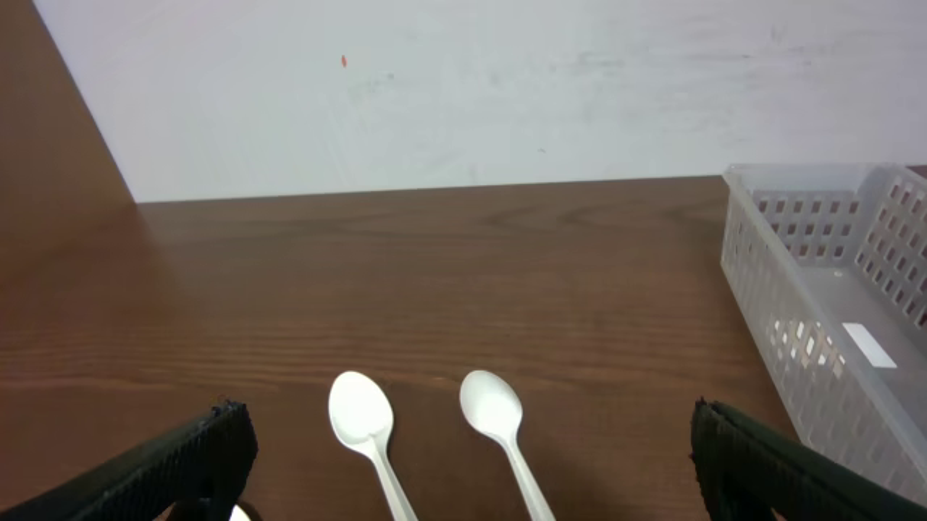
Q: Where would you grab the white perforated basket @ (x=826, y=232), its right or left side, to pull it in toward the middle of the image?
A: left
Q: If I add a logo on one half, which half makes it overlap the part of the white perforated basket @ (x=826, y=232), left or right?
A: right
